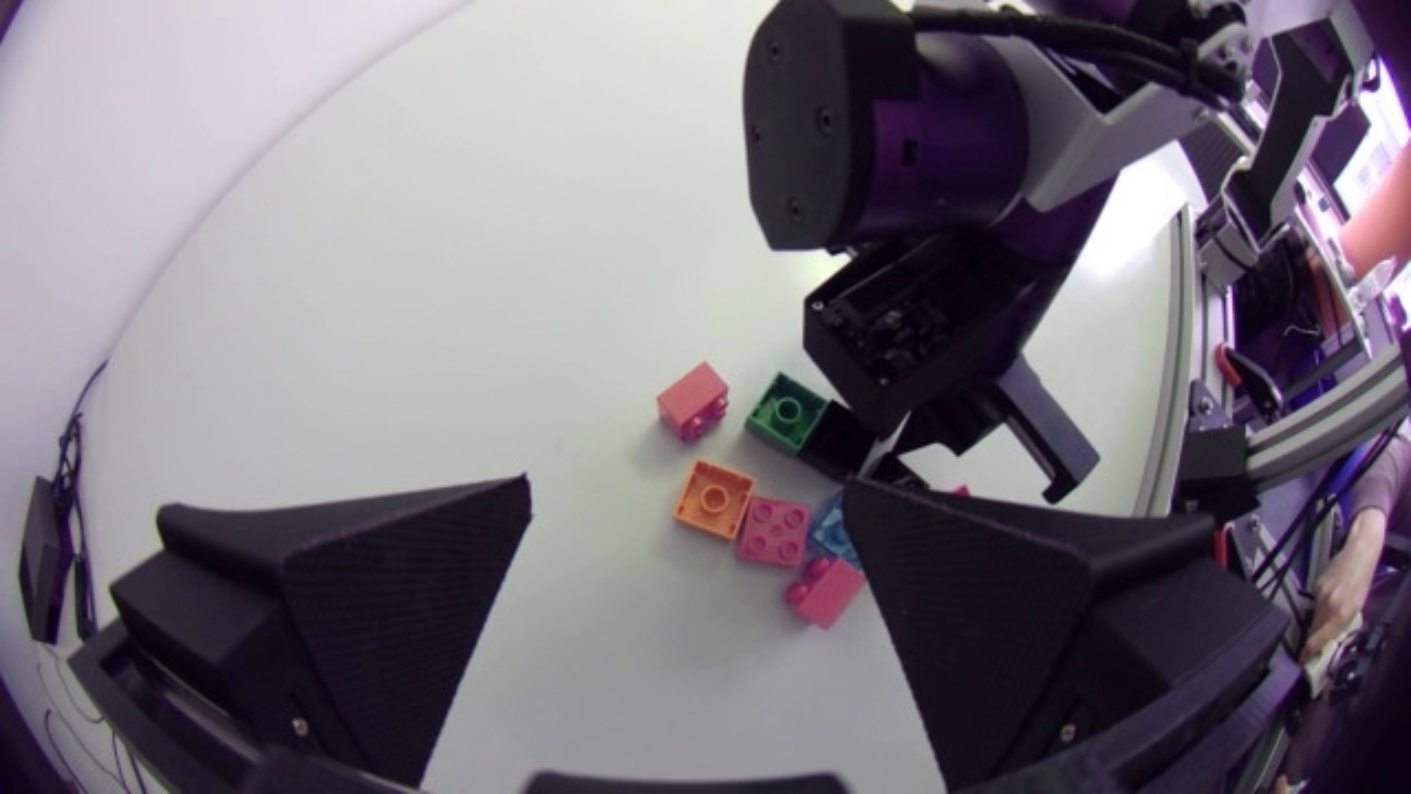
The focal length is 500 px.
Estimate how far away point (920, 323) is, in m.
0.144
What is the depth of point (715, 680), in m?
0.215
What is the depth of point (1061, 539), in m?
0.046
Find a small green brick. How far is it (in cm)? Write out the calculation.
Location: (785, 411)
Opposite edges: (761, 399), (810, 429)
Size in pixels = √((810 - 761)² + (429 - 399)²) = 57 px
True size ≈ 3.1 cm
Depth = focal length × true size / size in pixels = 500 × 3.1 / 57 = 27.2 cm
